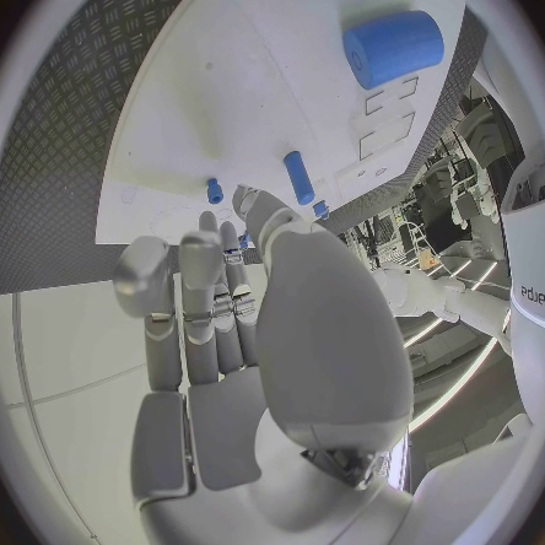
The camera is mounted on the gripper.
<question>depth of the surface at [404, 224]
1) 2131 millimetres 2) 3203 millimetres</question>
<answer>1)</answer>
<question>Next: the surface at [232, 136] or the surface at [147, 230], which is closer to the camera?
1) the surface at [232, 136] 2) the surface at [147, 230]</question>
<answer>1)</answer>
<question>Check whether the surface at [235, 118] lies at a greater depth than the surface at [349, 127].
1) No 2) Yes</question>
<answer>1)</answer>
